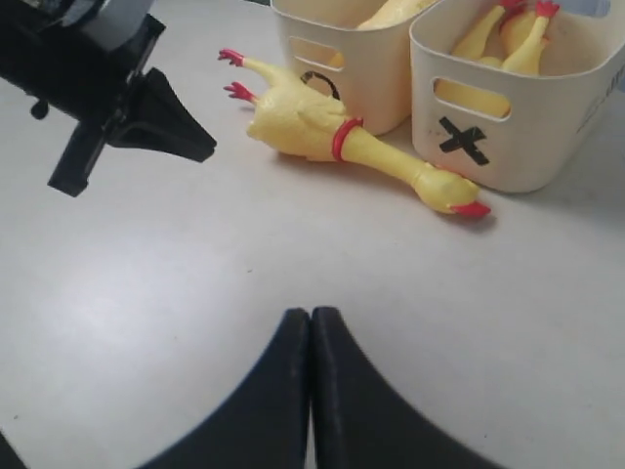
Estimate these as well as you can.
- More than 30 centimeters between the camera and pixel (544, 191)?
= Yes.
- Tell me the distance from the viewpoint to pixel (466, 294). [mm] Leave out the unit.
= 412
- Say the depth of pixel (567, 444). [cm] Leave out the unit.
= 32.2
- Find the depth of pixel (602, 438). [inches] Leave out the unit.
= 12.7
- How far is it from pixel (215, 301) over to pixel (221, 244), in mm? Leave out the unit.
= 69
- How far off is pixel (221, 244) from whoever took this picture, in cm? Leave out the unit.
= 48.9
